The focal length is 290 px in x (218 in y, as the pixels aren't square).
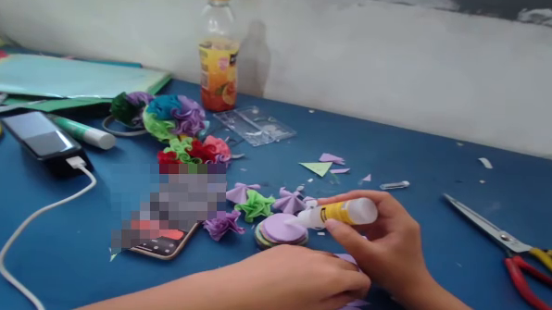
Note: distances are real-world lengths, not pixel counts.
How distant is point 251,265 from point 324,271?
0.178 ft

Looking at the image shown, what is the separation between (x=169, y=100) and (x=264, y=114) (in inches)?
7.66

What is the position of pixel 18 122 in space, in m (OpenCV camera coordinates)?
(-0.336, -0.056, 0.387)

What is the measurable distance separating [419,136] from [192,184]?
0.412 m

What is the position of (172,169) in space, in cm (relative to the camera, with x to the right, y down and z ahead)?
(-15.1, 2.7, 42.6)

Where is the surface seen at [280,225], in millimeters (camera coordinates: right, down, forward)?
(6, 98, 305)

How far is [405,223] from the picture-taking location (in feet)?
0.777

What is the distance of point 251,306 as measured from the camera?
170mm

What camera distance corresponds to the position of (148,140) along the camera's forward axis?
0.465 meters

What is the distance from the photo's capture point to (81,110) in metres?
0.618

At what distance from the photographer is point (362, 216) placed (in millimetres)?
239

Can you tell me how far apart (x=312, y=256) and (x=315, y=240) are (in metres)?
0.111

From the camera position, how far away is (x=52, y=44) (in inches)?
28.83

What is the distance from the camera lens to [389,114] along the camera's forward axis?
0.645m

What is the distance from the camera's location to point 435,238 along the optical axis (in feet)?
1.146

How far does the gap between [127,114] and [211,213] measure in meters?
0.225

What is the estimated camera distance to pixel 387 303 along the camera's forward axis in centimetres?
25.9
